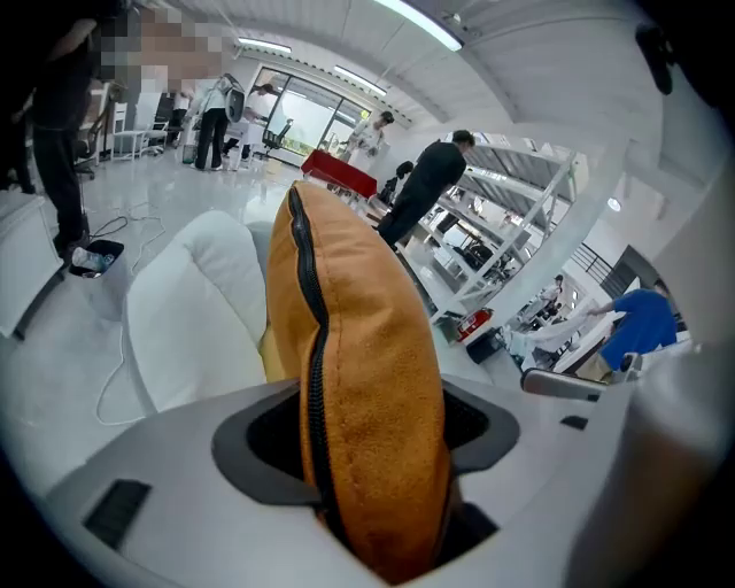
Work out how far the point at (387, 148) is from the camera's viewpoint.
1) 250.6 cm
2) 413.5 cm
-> 2
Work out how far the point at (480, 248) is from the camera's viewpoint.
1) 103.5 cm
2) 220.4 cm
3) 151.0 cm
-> 3
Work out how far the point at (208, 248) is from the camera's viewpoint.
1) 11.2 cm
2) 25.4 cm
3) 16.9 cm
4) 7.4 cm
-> 2
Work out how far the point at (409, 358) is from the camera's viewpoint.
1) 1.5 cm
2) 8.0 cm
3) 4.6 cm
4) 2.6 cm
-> 2
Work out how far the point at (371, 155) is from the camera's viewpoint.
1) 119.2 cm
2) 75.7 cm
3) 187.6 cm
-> 3
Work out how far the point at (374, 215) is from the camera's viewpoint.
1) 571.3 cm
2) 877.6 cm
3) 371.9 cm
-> 3
